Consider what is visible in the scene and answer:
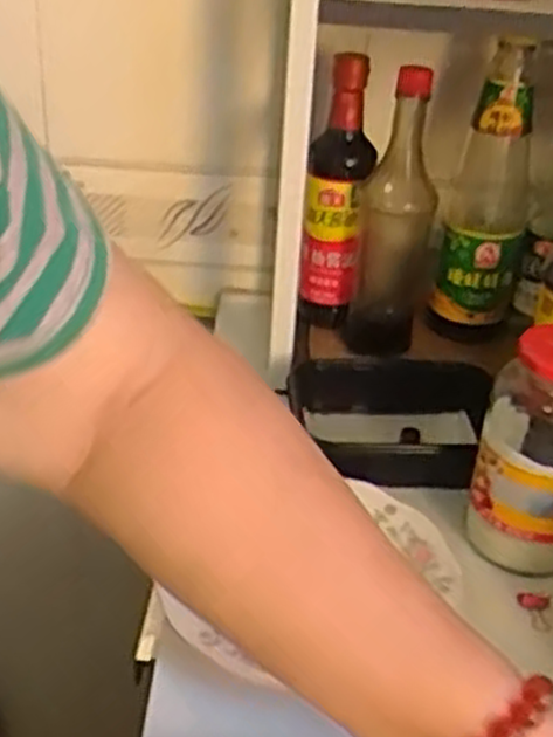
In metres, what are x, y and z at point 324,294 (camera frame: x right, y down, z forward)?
(0.045, -0.070, 0.887)

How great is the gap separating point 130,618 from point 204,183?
0.577 m

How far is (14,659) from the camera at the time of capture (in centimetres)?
127.5

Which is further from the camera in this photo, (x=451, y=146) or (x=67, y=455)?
(x=451, y=146)

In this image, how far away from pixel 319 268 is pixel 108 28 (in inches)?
11.93

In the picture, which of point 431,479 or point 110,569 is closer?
point 431,479

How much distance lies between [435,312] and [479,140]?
6.58 inches

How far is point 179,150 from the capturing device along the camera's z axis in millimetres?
929

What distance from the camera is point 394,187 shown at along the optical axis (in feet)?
2.604

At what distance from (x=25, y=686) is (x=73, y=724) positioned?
86 millimetres

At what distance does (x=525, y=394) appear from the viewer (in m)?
0.632

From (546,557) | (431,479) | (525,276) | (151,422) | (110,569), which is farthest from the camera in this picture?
(110,569)

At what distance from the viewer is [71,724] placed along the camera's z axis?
1287 mm

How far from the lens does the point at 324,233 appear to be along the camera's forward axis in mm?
849

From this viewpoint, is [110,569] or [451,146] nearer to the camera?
[451,146]

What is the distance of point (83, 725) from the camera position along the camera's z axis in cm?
127.9

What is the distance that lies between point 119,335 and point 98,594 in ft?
2.980

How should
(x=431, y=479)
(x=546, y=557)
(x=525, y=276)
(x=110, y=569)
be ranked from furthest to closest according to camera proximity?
(x=110, y=569), (x=525, y=276), (x=431, y=479), (x=546, y=557)

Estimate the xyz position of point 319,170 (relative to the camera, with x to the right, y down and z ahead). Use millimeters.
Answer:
(38, -174, 829)

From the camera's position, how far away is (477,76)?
2.948ft

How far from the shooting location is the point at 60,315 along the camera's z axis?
0.306m

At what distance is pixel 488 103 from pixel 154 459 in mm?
580

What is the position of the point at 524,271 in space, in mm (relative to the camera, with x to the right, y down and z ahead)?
(229, -89, 876)
